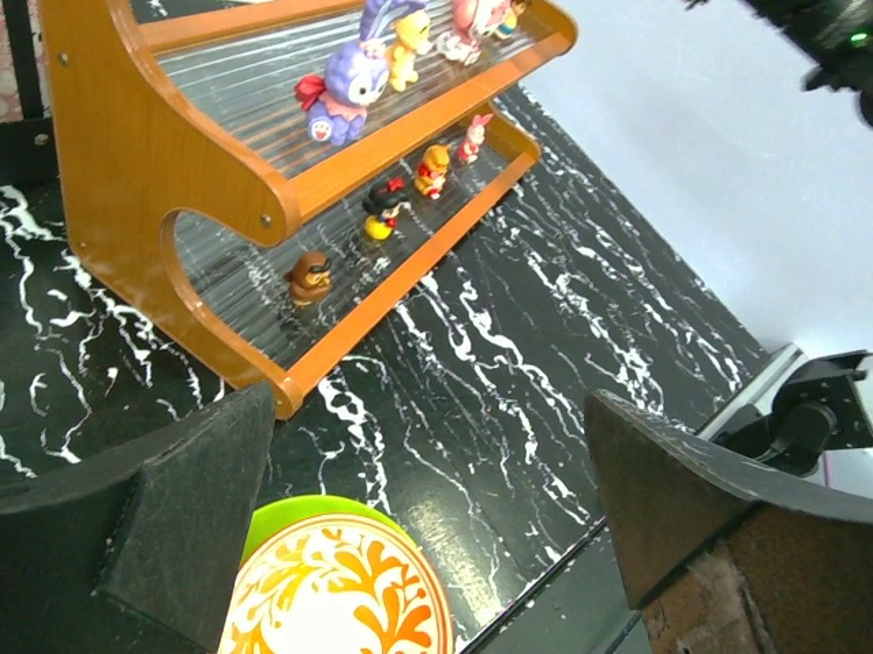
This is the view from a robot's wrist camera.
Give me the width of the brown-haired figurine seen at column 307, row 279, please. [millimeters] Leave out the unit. 39
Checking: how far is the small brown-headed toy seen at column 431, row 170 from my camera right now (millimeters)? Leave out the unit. 520
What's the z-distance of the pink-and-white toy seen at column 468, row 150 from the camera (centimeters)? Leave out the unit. 59.3
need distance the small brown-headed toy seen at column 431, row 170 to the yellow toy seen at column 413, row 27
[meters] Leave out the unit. 0.184
